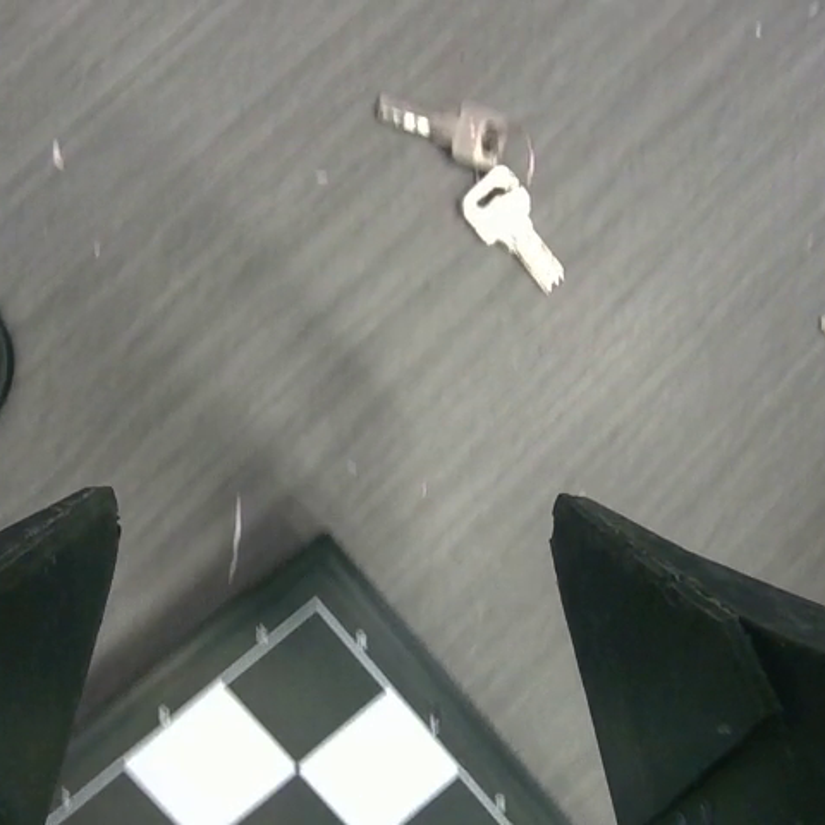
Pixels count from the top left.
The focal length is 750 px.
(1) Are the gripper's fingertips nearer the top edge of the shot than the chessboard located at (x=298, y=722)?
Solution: Yes.
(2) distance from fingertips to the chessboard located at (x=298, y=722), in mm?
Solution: 100 mm.
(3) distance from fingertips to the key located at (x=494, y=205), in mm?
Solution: 127 mm.
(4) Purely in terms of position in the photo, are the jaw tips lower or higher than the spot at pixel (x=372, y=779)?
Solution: Higher.
